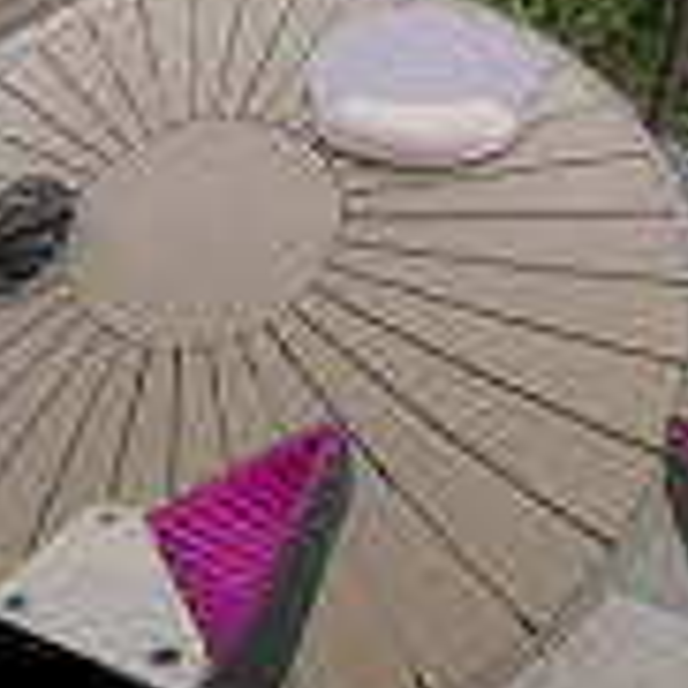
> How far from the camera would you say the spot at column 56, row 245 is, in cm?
roughly 52.0cm
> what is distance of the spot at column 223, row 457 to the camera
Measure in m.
roughly 0.422m
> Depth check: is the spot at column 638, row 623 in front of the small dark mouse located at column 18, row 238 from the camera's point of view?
no
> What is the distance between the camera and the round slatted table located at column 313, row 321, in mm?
roughly 468mm
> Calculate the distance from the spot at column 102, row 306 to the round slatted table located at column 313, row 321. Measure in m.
roughly 0.168m
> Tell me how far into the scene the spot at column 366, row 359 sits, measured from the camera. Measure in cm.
roughly 44.8cm
